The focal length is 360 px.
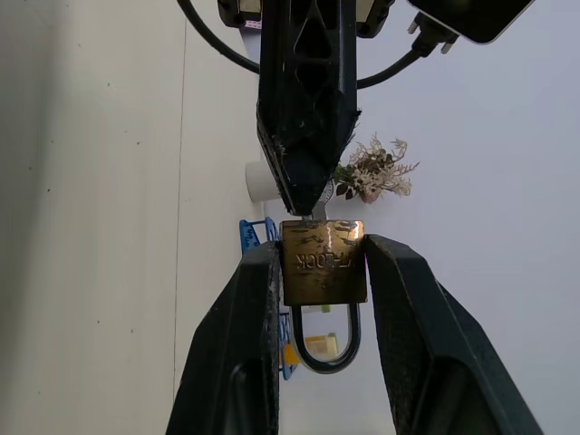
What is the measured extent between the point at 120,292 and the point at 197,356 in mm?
204

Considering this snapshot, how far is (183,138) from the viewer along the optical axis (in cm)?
39.5

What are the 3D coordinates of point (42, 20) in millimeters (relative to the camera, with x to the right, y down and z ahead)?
(-146, -119, 216)

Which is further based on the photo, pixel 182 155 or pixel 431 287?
pixel 182 155

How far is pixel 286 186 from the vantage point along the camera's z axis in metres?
0.105

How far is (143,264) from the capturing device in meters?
0.278

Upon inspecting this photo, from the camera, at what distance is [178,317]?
32.2 centimetres

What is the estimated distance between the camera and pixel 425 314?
0.213ft

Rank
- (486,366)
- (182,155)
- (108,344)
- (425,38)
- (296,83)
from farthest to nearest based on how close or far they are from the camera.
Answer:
(182,155) → (108,344) → (425,38) → (296,83) → (486,366)

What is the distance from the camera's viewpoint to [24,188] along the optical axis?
181 mm

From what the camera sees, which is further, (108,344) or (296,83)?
(108,344)

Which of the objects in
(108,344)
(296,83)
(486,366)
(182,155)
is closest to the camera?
(486,366)

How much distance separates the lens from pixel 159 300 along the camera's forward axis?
29.3 centimetres

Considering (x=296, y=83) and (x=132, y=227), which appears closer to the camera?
(x=296, y=83)

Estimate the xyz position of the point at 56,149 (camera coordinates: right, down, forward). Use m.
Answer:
(-0.132, -0.038, 0.208)

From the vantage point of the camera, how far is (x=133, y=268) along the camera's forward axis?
0.262 m

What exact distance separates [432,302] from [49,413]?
0.632 ft

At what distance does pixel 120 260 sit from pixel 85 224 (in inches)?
1.55

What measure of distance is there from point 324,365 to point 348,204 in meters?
0.667

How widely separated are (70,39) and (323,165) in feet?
0.761

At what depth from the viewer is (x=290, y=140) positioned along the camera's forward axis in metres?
0.095

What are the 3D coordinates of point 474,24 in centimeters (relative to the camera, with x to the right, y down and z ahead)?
(6.9, -6.8, 12.6)
